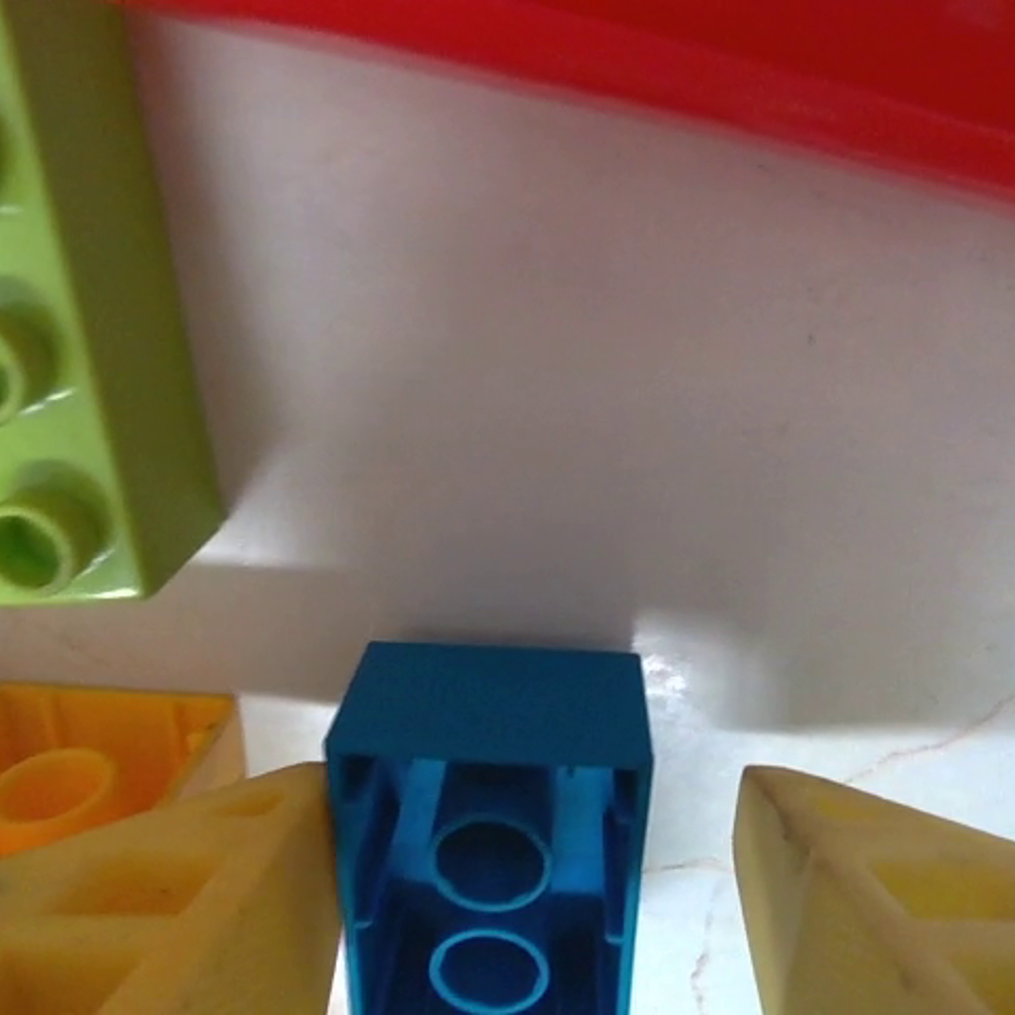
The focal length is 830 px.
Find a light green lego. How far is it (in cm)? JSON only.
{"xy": [11, 318], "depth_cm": 6.9}
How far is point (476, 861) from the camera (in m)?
0.088
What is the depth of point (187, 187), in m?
0.083
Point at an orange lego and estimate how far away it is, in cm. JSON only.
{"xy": [53, 787], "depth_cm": 9.4}
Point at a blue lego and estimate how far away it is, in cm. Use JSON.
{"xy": [491, 846], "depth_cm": 8.8}
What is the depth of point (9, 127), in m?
0.065
